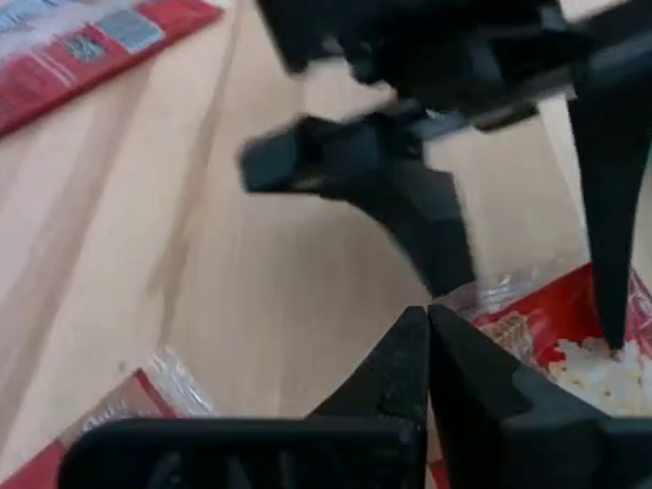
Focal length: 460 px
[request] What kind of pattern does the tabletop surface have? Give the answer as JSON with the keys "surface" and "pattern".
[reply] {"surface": "tabletop", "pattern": "wood grain"}
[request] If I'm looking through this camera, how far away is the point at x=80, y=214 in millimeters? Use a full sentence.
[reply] Looking through the camera, the point at x=80, y=214 is about 227 millimetres away.
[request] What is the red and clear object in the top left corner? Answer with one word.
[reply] Packet
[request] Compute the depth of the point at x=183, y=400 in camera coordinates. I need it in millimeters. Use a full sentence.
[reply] Along the camera's viewing axis, the point at x=183, y=400 is 174 millimetres out.
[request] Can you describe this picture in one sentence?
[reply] Black gripper fingers reach over a pale wooden surface, close to a red packet with popcorn pictured on it, while other red packets lie nearby.
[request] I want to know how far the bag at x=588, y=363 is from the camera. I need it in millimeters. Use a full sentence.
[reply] From the lens, the bag at x=588, y=363 is about 127 millimetres away.
